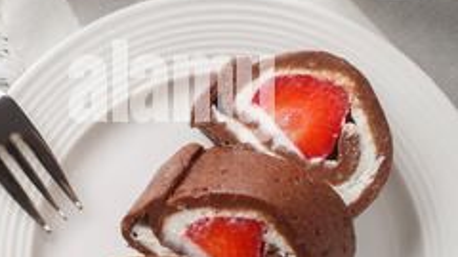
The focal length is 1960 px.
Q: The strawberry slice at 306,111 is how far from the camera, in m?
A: 0.776 meters.
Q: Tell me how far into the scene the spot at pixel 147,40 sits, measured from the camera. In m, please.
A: 0.796 meters.
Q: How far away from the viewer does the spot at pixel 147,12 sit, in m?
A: 0.794 meters.
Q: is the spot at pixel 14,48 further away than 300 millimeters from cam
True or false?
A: True.
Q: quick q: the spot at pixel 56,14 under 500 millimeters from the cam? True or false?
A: False.
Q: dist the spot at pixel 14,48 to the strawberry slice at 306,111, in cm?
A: 12.9 centimeters.
